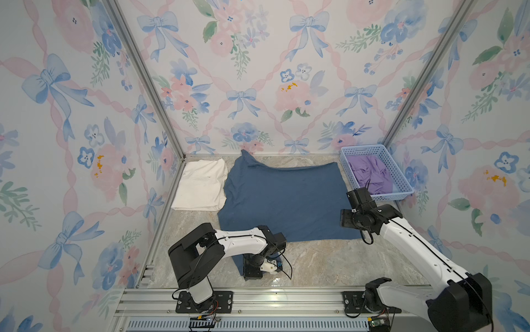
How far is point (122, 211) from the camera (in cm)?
75.1
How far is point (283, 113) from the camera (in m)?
1.06
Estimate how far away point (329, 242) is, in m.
0.90
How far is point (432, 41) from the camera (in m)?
0.80
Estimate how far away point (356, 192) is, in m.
0.65
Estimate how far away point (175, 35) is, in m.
0.79
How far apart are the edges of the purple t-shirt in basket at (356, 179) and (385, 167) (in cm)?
20.7
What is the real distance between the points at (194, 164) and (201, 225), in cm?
77.9
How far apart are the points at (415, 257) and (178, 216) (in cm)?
91.9
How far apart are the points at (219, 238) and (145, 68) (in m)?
0.81
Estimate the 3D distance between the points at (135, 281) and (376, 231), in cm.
93.4
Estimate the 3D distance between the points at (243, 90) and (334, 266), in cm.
86.6
